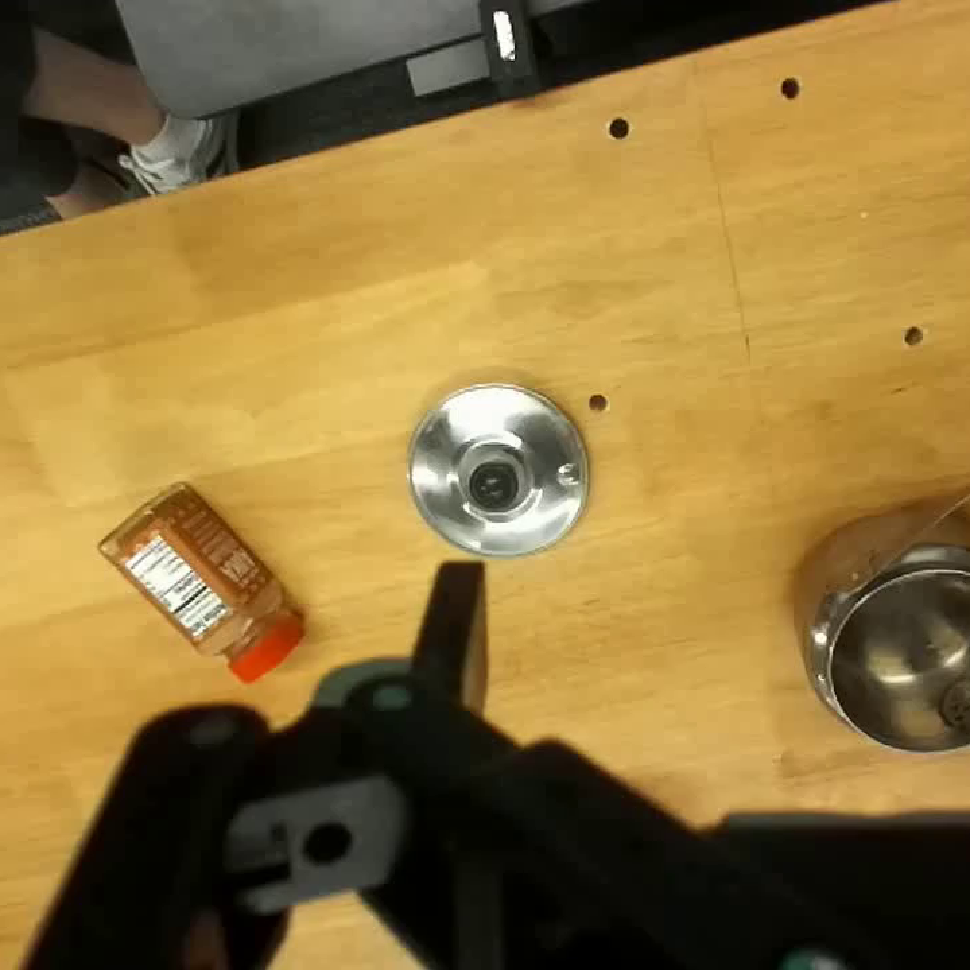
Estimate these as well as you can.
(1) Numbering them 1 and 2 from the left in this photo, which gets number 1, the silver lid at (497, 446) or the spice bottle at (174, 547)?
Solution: the spice bottle
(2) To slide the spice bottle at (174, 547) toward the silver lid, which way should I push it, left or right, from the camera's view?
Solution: right
